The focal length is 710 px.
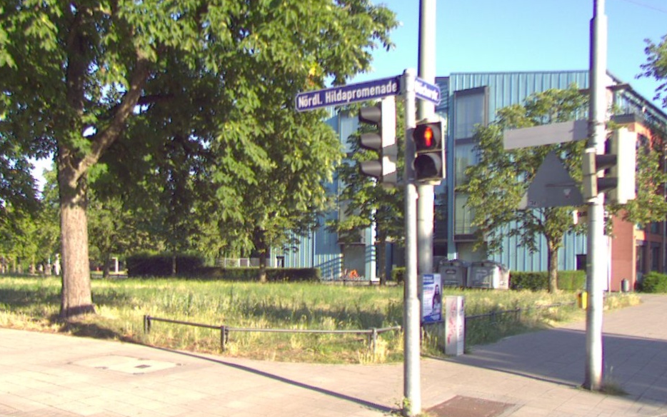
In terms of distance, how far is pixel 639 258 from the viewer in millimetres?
49671

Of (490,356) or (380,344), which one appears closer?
(380,344)

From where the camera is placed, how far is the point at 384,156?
7371 mm

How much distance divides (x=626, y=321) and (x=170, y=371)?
1569 cm

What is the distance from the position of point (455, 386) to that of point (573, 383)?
1.67 m

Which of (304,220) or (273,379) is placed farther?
(304,220)

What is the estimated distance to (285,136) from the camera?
44.5 ft

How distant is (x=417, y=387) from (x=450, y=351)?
347cm

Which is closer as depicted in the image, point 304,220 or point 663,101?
point 304,220

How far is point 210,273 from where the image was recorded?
179 ft

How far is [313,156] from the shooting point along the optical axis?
12.3m

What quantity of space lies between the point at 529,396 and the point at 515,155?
80.9ft

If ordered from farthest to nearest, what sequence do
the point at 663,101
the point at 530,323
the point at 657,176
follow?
the point at 663,101 > the point at 657,176 > the point at 530,323

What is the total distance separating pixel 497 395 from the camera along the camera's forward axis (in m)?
8.40

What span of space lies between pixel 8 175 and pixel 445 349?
45.4 feet

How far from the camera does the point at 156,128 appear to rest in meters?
13.7

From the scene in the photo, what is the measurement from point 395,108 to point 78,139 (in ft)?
27.1

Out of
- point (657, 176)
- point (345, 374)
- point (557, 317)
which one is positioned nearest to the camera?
point (345, 374)

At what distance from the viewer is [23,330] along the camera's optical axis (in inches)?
503

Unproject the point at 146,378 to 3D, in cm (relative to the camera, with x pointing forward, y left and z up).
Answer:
(813, 221, -195)

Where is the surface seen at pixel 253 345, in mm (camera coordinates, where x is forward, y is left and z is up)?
(10467, 1196, -1974)

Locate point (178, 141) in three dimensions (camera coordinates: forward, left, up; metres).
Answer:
(17.74, 3.89, 1.66)

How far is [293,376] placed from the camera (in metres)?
8.60
